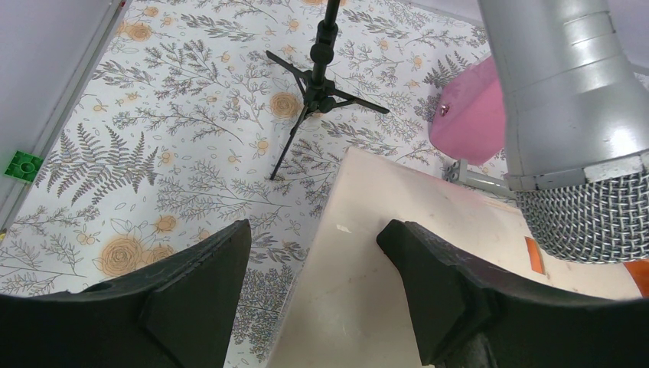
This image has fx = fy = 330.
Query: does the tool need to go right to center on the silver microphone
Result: yes
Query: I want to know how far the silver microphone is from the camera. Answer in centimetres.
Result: about 10.0 cm
